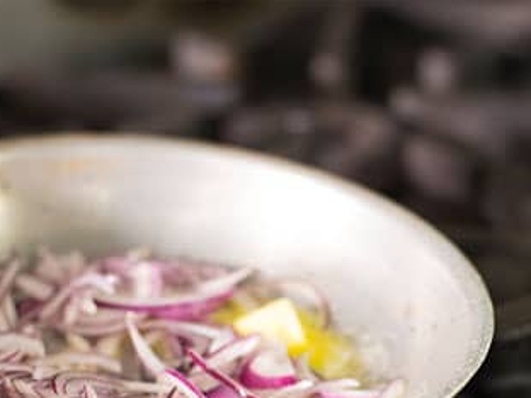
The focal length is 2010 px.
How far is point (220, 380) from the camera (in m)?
0.720
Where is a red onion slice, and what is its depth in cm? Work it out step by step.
Location: (182, 301)
Edges: (97, 303), (251, 272)
Size in the image = sqrt((251 - 97)**2 + (303 - 272)**2) = 157 px
Real size ~ 6.0 cm
Distance = focal length * real size / size in the image = 2010 * 6.0 / 157 = 76.8 cm
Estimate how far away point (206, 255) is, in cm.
82.0
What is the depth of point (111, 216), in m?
0.821
